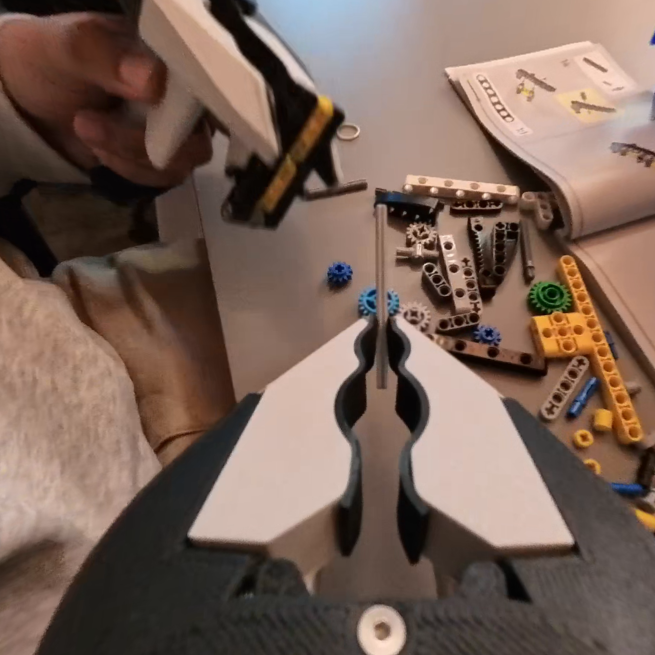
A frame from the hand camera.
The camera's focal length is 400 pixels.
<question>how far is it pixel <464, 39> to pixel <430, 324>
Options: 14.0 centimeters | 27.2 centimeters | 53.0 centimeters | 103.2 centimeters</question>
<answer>27.2 centimeters</answer>
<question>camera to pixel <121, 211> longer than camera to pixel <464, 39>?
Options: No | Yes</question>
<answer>Yes</answer>
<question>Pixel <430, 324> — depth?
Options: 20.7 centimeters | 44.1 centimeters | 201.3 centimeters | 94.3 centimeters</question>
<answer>20.7 centimeters</answer>
